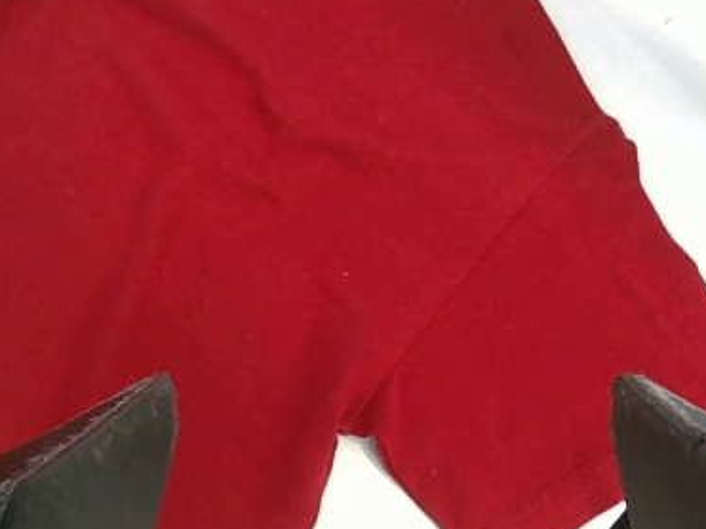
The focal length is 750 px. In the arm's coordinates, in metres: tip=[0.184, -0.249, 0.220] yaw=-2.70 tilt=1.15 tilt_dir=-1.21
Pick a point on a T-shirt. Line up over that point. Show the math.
T-shirt: at (231, 118)
Going straight down, the gripper lands at: (323, 457)
Offset right in the picture ≈ -0.050 m
Offset up in the picture ≈ 0.168 m
Picture right, in the arm's axes = (cos(yaw), sin(yaw)) = (cos(-2.70), sin(-2.70)) = (-0.904, -0.427)
Picture up, in the arm's axes = (-sin(yaw), cos(yaw)) = (0.427, -0.904)
Move = offset right * picture right + offset up * picture up = -0.050 * (-0.904, -0.427) + 0.168 * (0.427, -0.904) = (0.117, -0.131) m
Target = tip + move = (0.184, -0.249) + (0.117, -0.131) = (0.301, -0.380) m
Distance to move = sqrt(0.117^2 + (-0.131)^2) = 0.176 m
Lined up before the move (within 0.02 m)? 0.176 >= 0.02, so no
